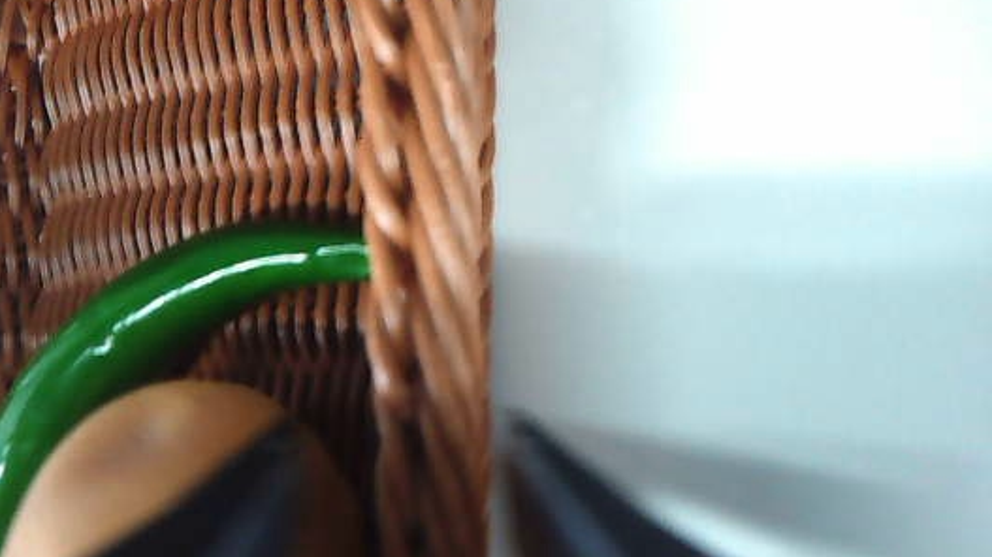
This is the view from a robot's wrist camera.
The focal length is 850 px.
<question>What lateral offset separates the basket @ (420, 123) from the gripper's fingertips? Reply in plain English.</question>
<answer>It's 0.002 meters to the right.</answer>
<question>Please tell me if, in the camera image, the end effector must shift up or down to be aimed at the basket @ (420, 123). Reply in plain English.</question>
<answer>Looks like up.</answer>
